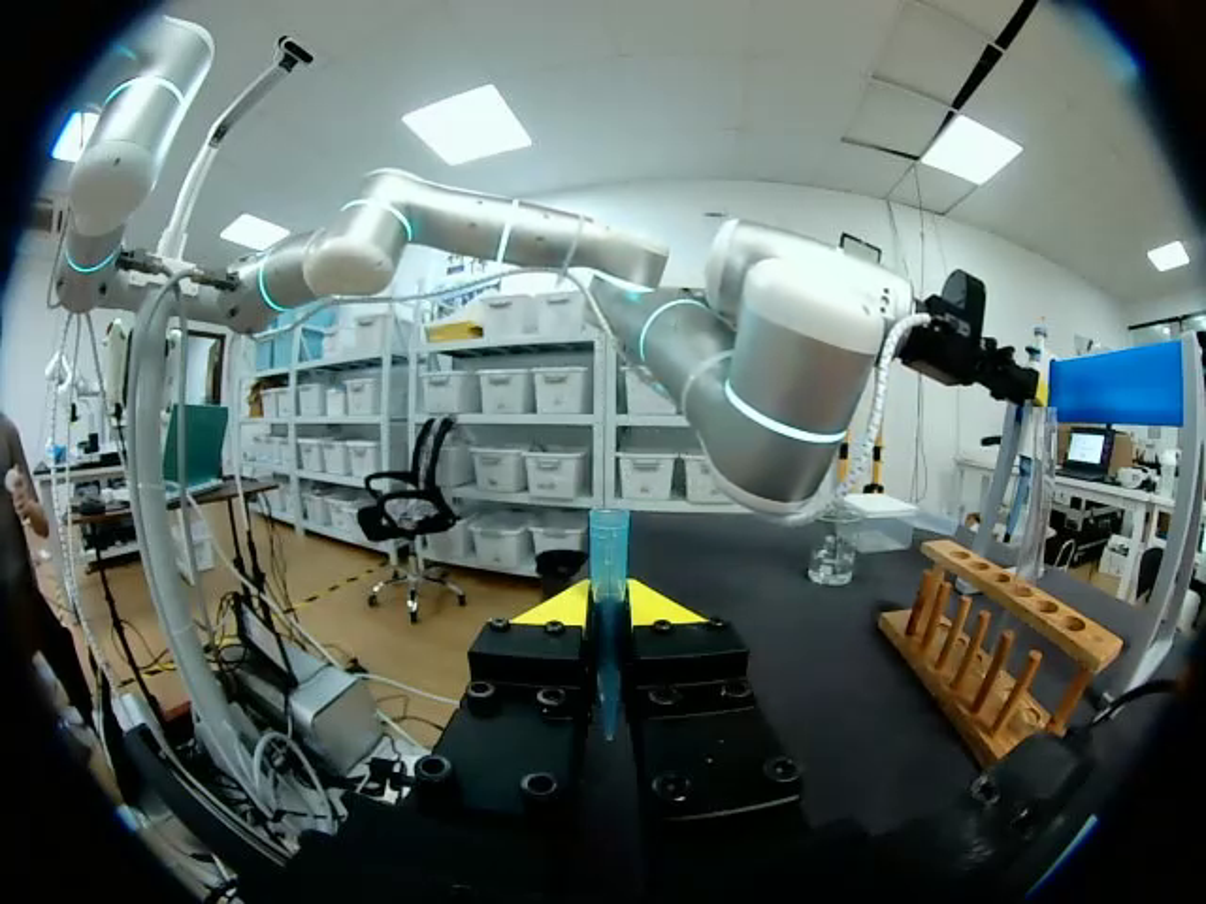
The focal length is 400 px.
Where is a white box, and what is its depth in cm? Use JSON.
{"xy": [562, 387], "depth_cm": 198.7}
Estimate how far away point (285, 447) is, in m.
2.53
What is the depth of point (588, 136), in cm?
188.5
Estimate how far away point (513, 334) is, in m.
2.05
